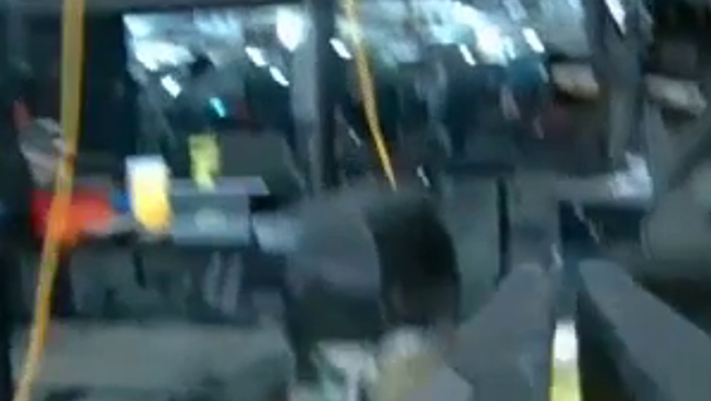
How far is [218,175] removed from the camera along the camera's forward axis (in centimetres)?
235.4

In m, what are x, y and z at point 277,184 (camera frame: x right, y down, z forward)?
(-0.207, -0.046, 2.245)

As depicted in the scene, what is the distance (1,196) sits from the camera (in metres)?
2.42

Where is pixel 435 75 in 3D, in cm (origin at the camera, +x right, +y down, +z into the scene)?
(38.6, -59.6, 364.5)

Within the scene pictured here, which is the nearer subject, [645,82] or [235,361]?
[645,82]

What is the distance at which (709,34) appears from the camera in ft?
1.45

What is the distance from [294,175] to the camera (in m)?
2.35

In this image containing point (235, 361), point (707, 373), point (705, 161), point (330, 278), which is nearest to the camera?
point (707, 373)

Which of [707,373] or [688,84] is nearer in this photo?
[707,373]

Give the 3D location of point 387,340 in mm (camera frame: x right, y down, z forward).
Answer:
(17, 68, 389)

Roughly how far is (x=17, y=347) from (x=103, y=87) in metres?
1.37

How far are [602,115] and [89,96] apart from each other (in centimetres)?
386.7

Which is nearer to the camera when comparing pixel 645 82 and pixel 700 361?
pixel 700 361

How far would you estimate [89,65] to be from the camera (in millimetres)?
4034

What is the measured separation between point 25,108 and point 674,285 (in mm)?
2141

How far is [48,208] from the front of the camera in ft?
8.27

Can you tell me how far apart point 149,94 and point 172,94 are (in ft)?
0.39

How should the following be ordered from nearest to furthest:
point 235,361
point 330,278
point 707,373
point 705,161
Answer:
point 707,373 < point 330,278 < point 705,161 < point 235,361

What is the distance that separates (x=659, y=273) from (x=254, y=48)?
10.821ft

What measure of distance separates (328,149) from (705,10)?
3.33m

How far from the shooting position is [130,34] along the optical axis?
155.55 inches

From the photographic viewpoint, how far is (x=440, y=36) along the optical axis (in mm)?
3607

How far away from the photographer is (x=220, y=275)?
396.4 cm
